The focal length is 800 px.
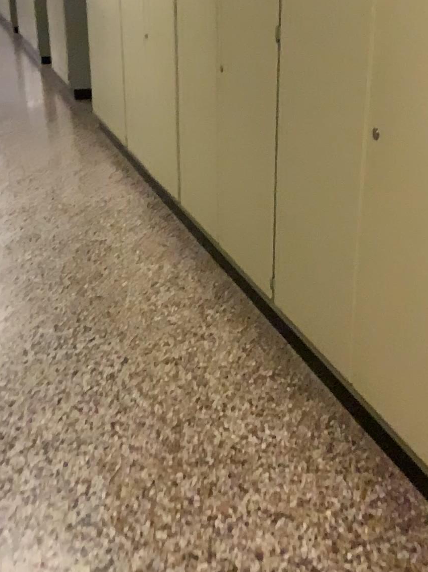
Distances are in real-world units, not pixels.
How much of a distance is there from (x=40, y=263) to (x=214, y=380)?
53.2 inches

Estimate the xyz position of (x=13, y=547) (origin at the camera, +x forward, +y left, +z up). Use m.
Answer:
(2.10, 0.52, -0.67)

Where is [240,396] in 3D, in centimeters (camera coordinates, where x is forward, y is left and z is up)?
(276, -9, -37)

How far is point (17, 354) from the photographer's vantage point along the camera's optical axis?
303cm

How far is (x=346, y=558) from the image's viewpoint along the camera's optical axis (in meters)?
2.06

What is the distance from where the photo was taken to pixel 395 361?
7.27 ft

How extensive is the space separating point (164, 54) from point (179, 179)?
64 cm

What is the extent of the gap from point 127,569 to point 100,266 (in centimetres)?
194

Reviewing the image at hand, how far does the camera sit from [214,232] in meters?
3.65

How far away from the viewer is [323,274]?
102 inches

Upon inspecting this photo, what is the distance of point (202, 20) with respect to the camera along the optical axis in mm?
3427

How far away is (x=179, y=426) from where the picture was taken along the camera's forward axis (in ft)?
8.52

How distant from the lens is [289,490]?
7.55ft

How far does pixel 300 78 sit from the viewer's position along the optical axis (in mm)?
2541

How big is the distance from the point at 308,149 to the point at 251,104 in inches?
18.4

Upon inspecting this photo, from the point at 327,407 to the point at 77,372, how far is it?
2.93 ft

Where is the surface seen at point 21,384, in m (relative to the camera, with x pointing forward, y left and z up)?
(2.83, 0.68, -0.35)
